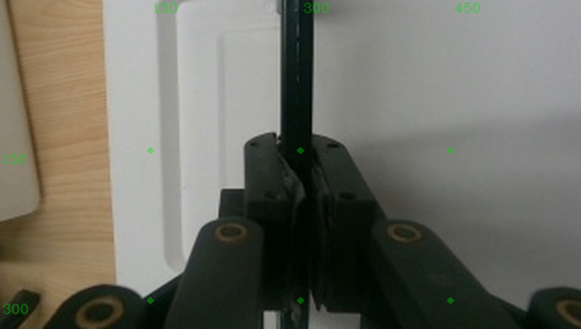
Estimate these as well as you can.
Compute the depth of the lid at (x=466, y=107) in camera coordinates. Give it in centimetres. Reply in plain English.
15.1 cm or so.

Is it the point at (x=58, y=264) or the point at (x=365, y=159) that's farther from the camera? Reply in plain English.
the point at (x=58, y=264)

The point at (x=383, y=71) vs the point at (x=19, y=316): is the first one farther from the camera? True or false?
False

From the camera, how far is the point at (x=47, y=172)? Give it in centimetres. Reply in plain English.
About 31.3 cm from the camera.

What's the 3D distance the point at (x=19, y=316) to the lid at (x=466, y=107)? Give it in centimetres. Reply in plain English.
About 36.5 cm apart.

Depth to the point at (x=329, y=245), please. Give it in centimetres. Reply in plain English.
The point at (x=329, y=245) sits about 7.9 cm away.

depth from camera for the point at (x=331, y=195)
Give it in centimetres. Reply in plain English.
The point at (x=331, y=195) sits about 8.0 cm away.

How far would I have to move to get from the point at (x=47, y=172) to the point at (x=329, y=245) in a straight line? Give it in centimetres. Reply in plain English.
Approximately 31.0 cm.

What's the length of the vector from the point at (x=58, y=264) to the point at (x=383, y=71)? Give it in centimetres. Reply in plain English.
The distance is about 30.4 cm.

